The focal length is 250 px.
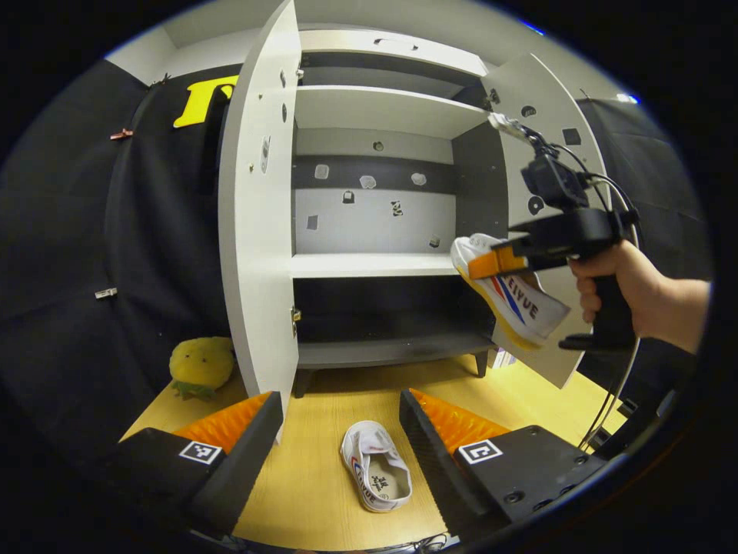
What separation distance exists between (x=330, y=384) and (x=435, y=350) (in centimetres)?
25.8

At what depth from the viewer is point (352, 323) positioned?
2.035 ft

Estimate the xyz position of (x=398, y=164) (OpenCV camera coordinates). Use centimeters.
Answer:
(9.9, -38.6, 67.1)

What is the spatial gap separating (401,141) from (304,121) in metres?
0.304

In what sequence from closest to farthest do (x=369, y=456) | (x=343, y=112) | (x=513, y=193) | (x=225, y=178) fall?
(x=225, y=178) < (x=369, y=456) < (x=513, y=193) < (x=343, y=112)

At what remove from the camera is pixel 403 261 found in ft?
1.697

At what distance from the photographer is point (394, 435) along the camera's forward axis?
1.195 ft

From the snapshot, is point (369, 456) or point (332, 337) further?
point (332, 337)

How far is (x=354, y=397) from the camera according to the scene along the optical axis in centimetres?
48.0

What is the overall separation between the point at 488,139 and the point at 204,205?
0.903 m

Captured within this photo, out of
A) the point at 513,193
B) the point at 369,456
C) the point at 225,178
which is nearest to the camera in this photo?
the point at 225,178

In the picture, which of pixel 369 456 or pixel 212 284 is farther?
pixel 212 284

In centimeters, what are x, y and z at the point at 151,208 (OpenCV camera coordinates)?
(-77.7, -29.4, 59.5)

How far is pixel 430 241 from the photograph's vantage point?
0.742 m

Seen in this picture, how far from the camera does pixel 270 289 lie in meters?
0.274

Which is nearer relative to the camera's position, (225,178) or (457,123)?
(225,178)

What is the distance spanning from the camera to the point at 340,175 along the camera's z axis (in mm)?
647

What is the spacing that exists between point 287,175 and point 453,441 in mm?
428

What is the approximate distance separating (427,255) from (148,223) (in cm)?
95.7

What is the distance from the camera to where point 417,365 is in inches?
24.12

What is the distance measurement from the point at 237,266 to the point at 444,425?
0.186 meters

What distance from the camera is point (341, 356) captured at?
0.459 m

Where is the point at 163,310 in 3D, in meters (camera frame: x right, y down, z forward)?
(-0.770, 0.145, 0.678)
